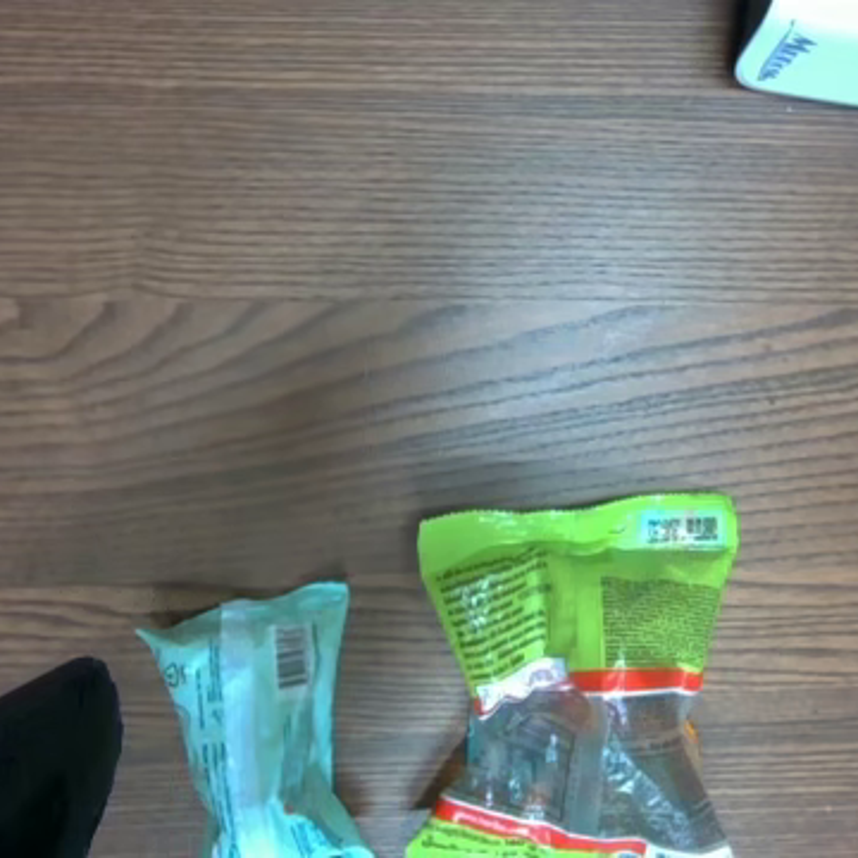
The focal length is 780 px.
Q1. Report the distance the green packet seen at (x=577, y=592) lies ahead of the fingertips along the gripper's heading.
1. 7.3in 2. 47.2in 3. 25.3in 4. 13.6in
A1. 1. 7.3in

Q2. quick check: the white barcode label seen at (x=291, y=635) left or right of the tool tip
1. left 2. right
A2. 1. left

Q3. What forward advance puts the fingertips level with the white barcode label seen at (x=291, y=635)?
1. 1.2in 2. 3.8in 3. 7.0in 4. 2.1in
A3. 3. 7.0in

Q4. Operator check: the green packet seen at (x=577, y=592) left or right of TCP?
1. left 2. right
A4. 2. right

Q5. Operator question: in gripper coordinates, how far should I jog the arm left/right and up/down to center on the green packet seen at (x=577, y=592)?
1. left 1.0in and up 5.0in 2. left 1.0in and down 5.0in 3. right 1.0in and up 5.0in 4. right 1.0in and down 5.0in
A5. 4. right 1.0in and down 5.0in

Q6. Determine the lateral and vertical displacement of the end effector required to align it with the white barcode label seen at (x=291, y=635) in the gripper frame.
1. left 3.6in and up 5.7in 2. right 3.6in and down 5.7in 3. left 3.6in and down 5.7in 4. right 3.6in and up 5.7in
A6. 3. left 3.6in and down 5.7in

